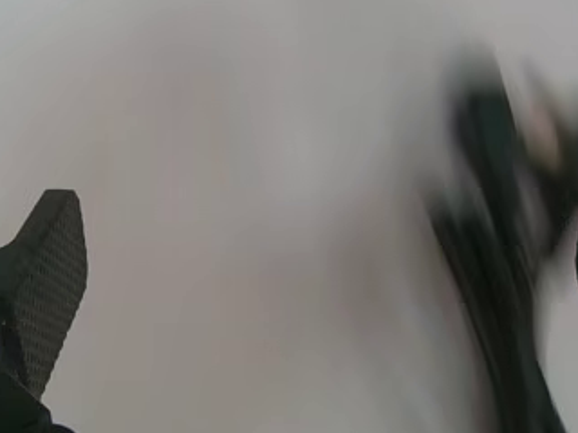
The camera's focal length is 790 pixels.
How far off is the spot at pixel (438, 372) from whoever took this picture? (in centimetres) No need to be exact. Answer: About 25 cm.
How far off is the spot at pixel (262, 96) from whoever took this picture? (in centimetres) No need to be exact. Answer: About 24 cm.
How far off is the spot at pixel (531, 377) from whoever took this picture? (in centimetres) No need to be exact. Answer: About 26 cm.
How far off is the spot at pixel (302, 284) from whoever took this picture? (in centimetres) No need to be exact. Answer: About 24 cm.
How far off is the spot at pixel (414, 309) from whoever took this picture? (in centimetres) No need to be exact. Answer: About 25 cm.
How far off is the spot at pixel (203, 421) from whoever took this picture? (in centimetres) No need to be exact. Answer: About 22 cm.
